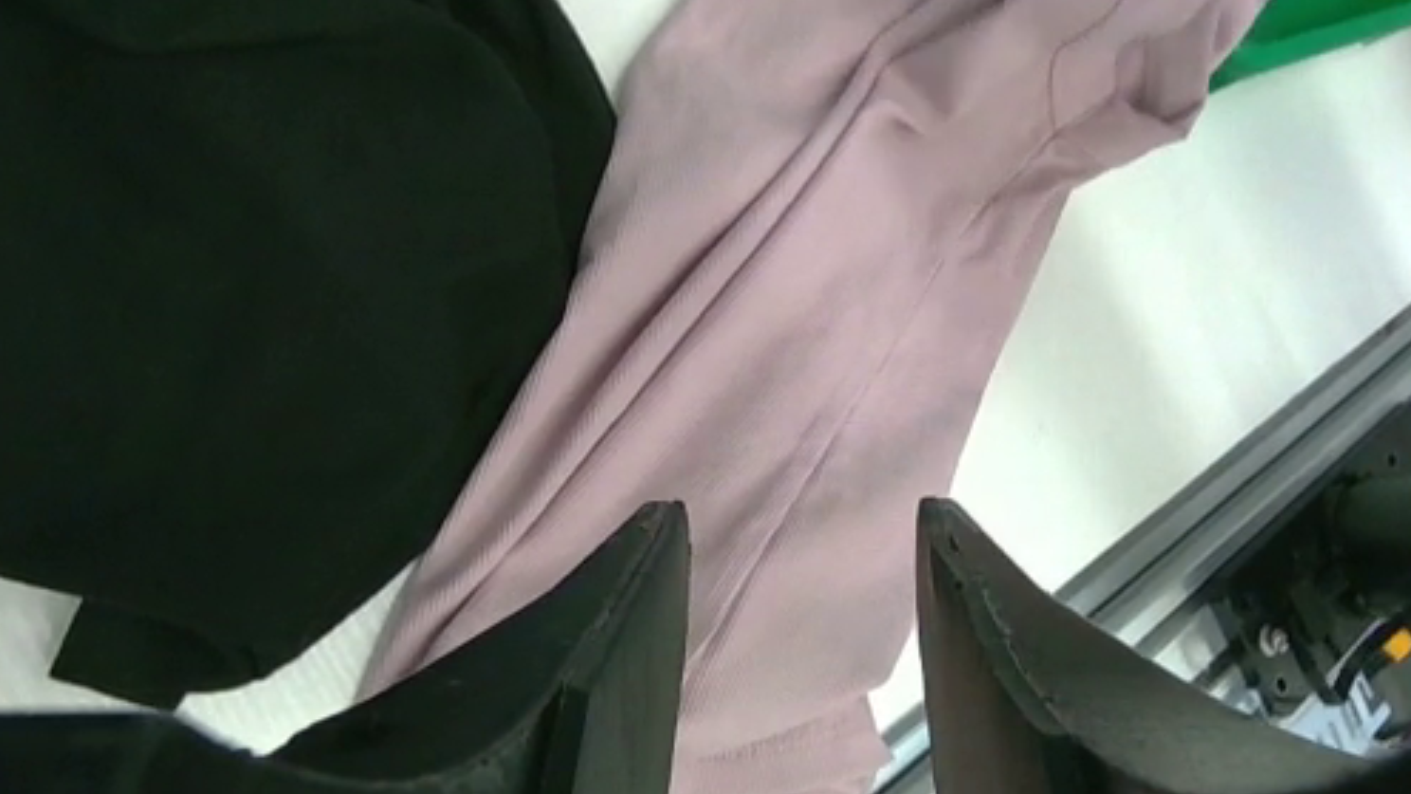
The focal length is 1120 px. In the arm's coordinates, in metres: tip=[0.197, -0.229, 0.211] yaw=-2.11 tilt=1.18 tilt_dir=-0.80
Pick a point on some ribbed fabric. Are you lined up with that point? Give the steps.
Ribbed fabric: pixel (869, 115)
Spot straight below the gripper: (443, 593)
Offset right in the picture ≈ 0.124 m
Offset up in the picture ≈ 0.163 m
Picture right, in the arm's axes = (cos(yaw), sin(yaw)) = (cos(-2.11), sin(-2.11)) = (-0.513, -0.858)
Picture up, in the arm's axes = (-sin(yaw), cos(yaw)) = (0.858, -0.513)
Move = offset right × picture right + offset up × picture up = 0.124 × (-0.513, -0.858) + 0.163 × (0.858, -0.513) = (0.076, -0.190) m
New position = tip + move = (0.197, -0.229) + (0.076, -0.190) = (0.273, -0.419) m
Distance to move = √(0.076² + (-0.190)²) = 0.205 m
Lined up (within 0.02 m)? 0.205 ≥ 0.02, so no
